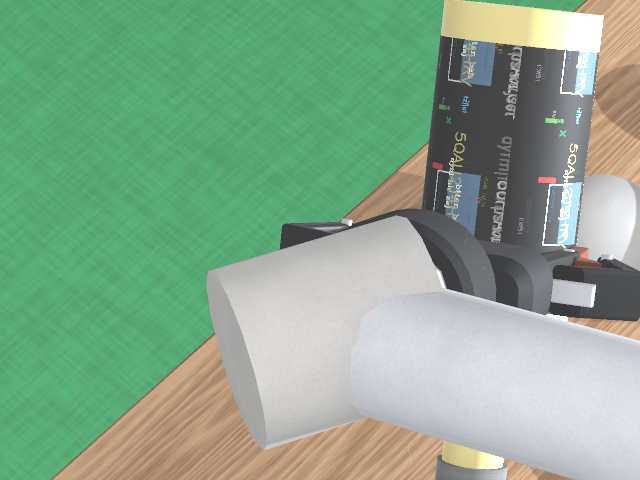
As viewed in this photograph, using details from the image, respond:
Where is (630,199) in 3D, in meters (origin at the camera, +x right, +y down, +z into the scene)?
(0.164, -0.021, 1.155)

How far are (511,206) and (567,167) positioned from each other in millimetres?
29

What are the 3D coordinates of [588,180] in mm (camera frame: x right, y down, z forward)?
(144, -32, 1168)

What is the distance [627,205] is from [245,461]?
0.794 feet

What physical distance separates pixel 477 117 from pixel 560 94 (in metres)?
0.034

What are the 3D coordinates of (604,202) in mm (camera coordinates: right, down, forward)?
(150, -20, 1151)

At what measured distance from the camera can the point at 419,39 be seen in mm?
2313

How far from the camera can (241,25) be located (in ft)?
7.613

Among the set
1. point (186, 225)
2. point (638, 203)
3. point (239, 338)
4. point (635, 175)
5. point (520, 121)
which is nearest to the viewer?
point (239, 338)

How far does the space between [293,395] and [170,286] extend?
1503mm

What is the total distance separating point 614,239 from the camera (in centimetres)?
114.6

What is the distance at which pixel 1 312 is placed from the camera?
6.953 feet

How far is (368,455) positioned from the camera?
1.141m

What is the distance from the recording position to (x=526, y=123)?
34.36 inches

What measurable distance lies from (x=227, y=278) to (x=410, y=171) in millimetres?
598

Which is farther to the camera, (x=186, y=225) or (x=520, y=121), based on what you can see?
(x=186, y=225)

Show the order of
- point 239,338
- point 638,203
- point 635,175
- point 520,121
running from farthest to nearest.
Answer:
1. point 635,175
2. point 638,203
3. point 520,121
4. point 239,338

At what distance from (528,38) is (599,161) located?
389mm

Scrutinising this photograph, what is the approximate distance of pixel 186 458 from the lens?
1139mm

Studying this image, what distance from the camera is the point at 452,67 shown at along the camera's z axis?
885mm

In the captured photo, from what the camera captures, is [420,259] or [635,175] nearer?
[420,259]

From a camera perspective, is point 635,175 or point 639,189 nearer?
point 639,189

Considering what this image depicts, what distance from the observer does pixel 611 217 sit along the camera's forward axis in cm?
114.7
